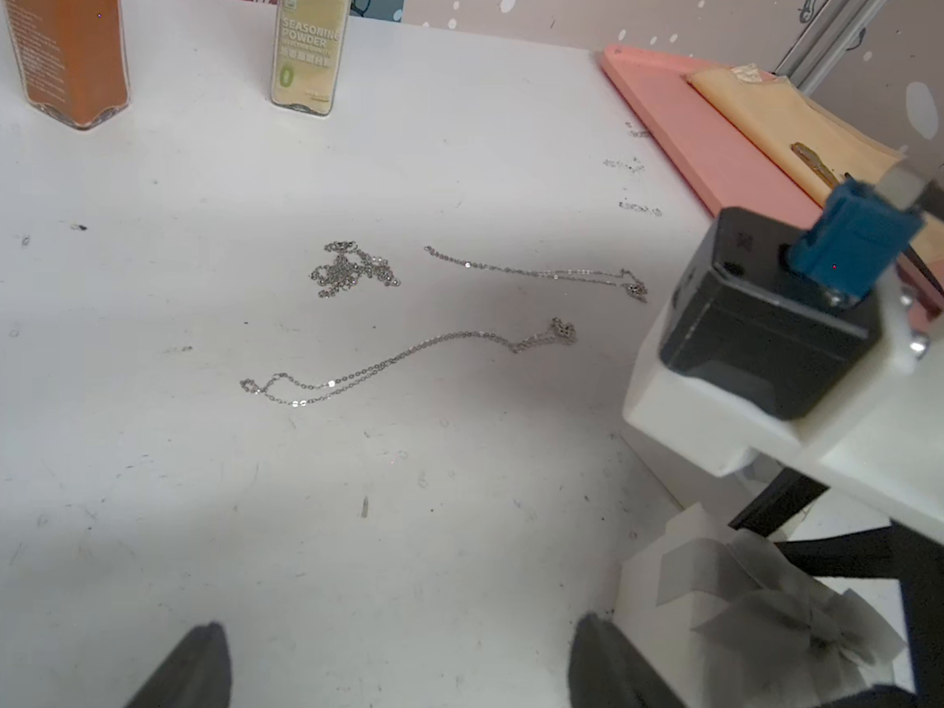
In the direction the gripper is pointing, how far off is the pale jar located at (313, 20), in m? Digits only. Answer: 0.323
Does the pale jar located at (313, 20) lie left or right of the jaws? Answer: left
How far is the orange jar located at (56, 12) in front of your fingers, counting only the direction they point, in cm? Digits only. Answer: 24.6
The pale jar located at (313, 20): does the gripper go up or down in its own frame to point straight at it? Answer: up
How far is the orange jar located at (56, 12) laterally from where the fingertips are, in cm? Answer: left 16.7
